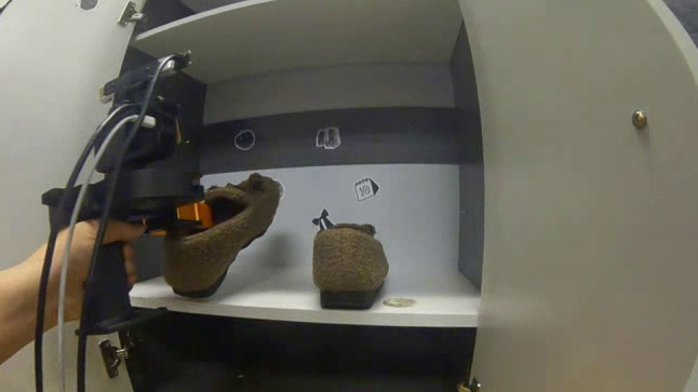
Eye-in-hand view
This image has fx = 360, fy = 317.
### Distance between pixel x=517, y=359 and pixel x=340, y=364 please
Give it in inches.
16.1 inches.

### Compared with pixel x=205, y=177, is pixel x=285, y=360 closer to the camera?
Yes.

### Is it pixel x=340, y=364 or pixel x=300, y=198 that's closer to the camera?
Pixel x=340, y=364.

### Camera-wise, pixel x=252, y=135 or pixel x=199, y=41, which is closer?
Pixel x=199, y=41.

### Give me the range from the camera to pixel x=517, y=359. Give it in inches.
7.8 inches.

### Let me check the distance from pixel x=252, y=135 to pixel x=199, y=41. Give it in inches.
9.5 inches.

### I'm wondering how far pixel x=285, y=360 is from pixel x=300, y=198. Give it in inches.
13.3 inches.

